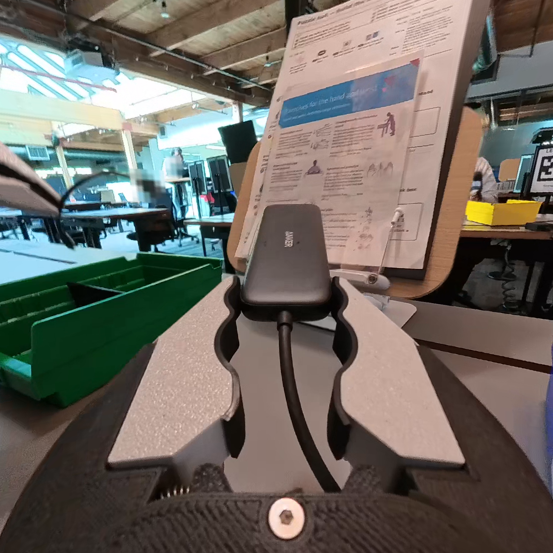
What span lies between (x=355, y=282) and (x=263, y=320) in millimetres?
254

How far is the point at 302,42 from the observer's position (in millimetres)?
555

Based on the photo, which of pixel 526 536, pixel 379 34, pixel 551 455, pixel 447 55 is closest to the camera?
pixel 526 536

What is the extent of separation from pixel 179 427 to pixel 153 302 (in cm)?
35.5

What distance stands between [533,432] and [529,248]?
1417 mm

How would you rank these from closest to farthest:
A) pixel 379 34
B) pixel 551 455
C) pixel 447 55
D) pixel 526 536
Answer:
pixel 526 536, pixel 551 455, pixel 447 55, pixel 379 34

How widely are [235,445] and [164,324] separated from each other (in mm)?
371

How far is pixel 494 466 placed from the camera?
56mm

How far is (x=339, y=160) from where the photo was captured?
0.440 metres

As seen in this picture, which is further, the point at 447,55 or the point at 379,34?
the point at 379,34

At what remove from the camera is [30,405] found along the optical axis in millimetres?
327

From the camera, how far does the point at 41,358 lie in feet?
0.947

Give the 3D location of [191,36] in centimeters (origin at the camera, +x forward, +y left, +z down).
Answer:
(525.4, 131.2, -371.8)

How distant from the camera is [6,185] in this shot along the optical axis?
0.740 ft

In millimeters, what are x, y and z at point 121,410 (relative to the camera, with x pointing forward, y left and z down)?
(70, 36, 32)

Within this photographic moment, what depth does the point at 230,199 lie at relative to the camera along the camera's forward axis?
488.0 centimetres

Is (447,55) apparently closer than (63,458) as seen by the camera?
No

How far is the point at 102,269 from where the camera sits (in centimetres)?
54.5

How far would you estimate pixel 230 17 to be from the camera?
4.804 metres

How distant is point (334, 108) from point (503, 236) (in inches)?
48.24

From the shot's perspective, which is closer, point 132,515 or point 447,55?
point 132,515

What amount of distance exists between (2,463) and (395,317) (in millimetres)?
496

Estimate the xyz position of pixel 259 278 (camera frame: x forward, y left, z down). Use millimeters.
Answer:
(138, 8, 2)
